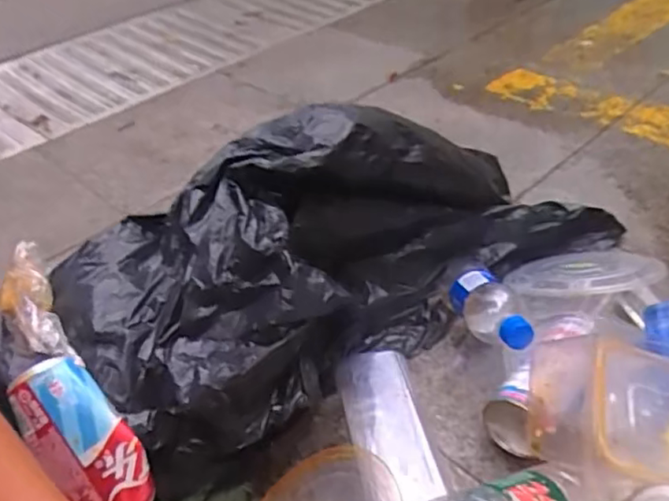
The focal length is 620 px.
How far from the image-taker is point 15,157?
1.067 metres

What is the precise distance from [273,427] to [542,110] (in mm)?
814

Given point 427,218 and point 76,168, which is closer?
point 427,218

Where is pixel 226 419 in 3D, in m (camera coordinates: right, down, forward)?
(-0.087, 0.137, 0.494)

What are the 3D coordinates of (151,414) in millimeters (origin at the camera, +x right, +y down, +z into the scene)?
(-154, 138, 515)

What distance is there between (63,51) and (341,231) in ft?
3.645

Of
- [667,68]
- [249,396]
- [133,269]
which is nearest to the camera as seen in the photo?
[249,396]

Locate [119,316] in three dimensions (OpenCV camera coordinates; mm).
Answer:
(-195, 60, 559)

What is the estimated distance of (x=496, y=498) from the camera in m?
0.448

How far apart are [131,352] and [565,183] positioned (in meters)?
0.682

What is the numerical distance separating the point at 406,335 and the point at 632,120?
2.059ft

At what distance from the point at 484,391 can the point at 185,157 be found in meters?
0.704

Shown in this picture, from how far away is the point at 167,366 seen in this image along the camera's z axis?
1.676 feet

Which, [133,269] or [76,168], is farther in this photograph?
[76,168]

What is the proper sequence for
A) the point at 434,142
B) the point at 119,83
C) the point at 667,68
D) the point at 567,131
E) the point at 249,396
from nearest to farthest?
the point at 249,396, the point at 434,142, the point at 567,131, the point at 667,68, the point at 119,83

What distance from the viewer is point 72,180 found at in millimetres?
1033

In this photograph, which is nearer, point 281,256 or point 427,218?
point 281,256

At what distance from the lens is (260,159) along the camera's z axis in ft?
1.827

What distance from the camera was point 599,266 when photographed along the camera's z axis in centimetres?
67.5

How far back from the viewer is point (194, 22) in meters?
1.483

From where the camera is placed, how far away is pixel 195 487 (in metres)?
0.512

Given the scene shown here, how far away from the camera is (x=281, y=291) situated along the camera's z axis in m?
0.505

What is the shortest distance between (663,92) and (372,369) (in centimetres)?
89.7
